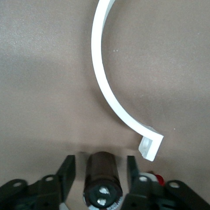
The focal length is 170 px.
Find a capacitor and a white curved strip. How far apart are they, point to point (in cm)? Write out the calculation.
Capacitor: pixel (102, 177), depth ≈ 12.5 cm
White curved strip: pixel (105, 91), depth ≈ 12.9 cm
Difference across the image ≈ 6.4 cm
Depth difference = 12.9 - 12.5 = 0.4 cm
Straight-line distance = √(difference across the image² + depth difference²) = √(6.4² + 0.4²) = 6.4 cm
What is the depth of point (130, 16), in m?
0.142
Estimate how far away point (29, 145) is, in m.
0.158
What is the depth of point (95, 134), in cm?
16.0
